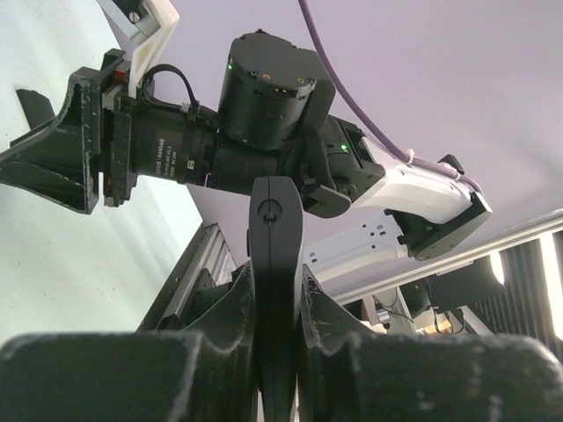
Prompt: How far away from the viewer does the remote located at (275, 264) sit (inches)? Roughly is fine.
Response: about 3 inches

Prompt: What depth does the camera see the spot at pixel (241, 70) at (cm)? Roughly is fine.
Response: about 19 centimeters

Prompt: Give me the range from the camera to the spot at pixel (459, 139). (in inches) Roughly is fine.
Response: about 31 inches

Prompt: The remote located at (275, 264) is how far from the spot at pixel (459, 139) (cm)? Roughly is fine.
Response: about 83 centimeters

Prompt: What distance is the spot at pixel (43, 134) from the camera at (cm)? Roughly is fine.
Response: about 23 centimeters

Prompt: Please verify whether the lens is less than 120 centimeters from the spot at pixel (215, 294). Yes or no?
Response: yes

